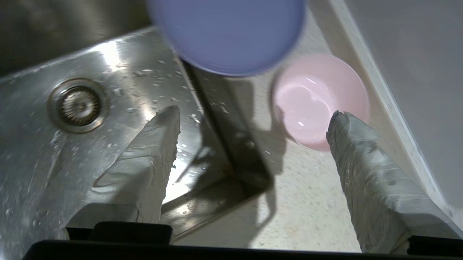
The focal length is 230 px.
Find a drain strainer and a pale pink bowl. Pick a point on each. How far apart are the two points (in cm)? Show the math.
Drain strainer: pixel (77, 100), depth ≈ 50.1 cm
Pale pink bowl: pixel (319, 87), depth ≈ 32.8 cm
Offset in the image plane ≈ 46.0 cm
Depth offset = 50.1 − 32.8 = 17.3 cm
Straight-line distance = √(offset in the image plane² + depth offset²) = √(46.0² + 17.3²) = 49.1 cm
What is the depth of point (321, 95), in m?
0.329
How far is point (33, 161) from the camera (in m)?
0.473
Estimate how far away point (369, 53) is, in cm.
32.1
